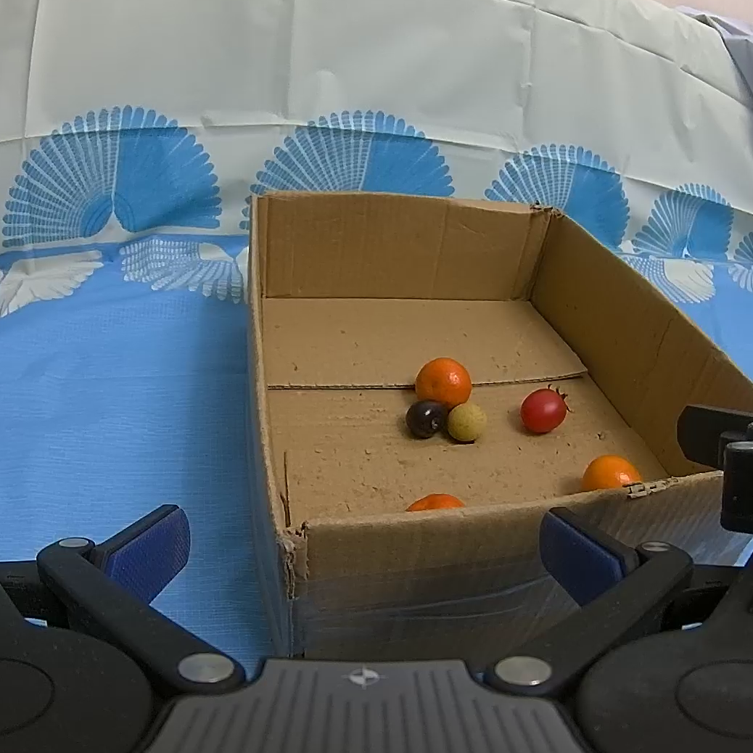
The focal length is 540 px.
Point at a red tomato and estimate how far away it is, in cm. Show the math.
Pixel: (543, 410)
Opposite edges: (540, 388), (547, 433)
Apparent size = sqrt((547 - 540)**2 + (433 - 388)**2) = 46 px
True size ~ 3.3 cm
Depth = focal length * true size / apparent size = 540 * 3.3 / 46 = 38.7 cm
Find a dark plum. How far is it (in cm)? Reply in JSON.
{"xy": [425, 417], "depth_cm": 35.6}
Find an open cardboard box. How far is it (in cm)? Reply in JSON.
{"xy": [659, 325], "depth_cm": 35.0}
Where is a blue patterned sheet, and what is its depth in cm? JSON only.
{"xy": [57, 419], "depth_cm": 36.9}
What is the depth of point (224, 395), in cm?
41.9
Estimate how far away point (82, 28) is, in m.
0.457
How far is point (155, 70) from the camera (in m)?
0.508
